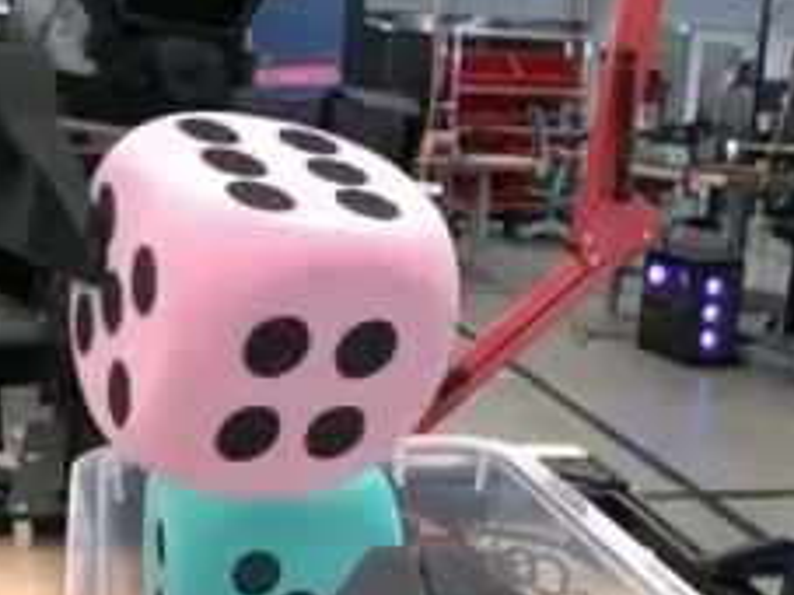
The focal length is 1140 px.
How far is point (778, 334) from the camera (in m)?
4.904
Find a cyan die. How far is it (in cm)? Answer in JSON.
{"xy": [250, 554], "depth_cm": 37.7}
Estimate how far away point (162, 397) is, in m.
0.275
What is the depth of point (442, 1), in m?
5.511
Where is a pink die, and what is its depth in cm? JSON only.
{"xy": [264, 320], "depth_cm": 26.7}
